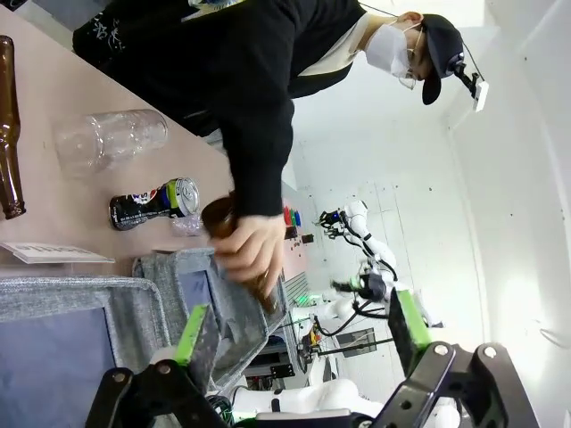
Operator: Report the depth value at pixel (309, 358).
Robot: Approx. 201.0cm
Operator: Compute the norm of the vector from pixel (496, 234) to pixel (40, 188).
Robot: Approx. 351.1cm
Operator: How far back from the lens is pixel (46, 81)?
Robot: Approx. 32.1cm
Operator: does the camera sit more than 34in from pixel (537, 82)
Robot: Yes
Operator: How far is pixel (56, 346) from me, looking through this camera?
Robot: Approx. 27.7cm
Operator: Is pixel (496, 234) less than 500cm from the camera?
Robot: Yes
